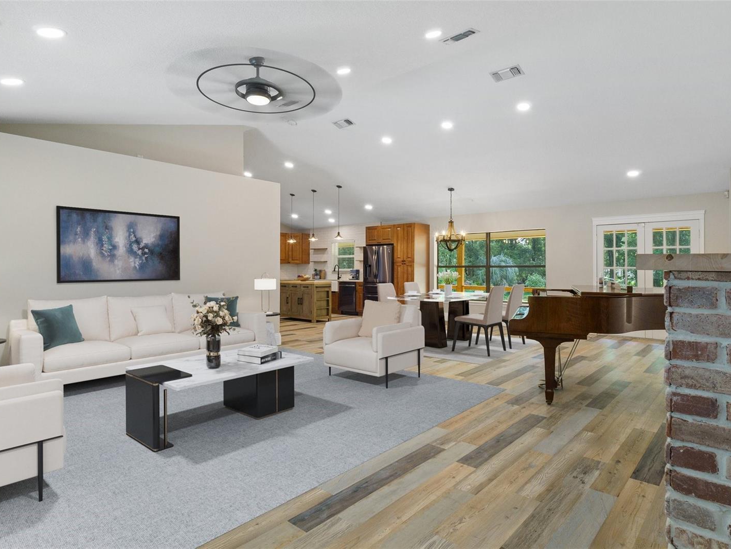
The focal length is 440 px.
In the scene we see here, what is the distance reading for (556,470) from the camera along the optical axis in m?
2.47

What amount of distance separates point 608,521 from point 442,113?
4.43m

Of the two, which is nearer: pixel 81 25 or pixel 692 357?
pixel 692 357

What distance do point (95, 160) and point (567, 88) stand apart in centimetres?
522

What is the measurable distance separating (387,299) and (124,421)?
324 centimetres

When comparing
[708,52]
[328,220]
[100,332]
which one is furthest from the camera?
[328,220]

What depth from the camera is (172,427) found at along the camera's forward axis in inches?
128

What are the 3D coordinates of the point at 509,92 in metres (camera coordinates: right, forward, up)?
(1.51, 4.52, 1.90)

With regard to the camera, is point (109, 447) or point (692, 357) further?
point (109, 447)

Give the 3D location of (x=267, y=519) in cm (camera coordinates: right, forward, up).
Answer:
(-46, 206, -114)

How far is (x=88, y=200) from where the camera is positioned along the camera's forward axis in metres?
5.08

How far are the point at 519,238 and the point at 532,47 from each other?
541cm

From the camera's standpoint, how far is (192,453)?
2803 mm

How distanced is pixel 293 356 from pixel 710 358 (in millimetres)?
3267

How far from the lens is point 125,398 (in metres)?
3.54

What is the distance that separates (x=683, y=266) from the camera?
104cm

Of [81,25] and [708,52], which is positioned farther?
[708,52]

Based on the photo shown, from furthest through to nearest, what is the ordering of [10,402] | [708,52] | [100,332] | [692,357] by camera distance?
[100,332]
[708,52]
[10,402]
[692,357]

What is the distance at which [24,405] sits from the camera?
219 centimetres

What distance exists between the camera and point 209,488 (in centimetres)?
235

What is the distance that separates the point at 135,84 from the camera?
3933 mm

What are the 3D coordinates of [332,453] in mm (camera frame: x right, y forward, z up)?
(-208, 2761, -1130)

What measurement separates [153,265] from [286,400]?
306cm
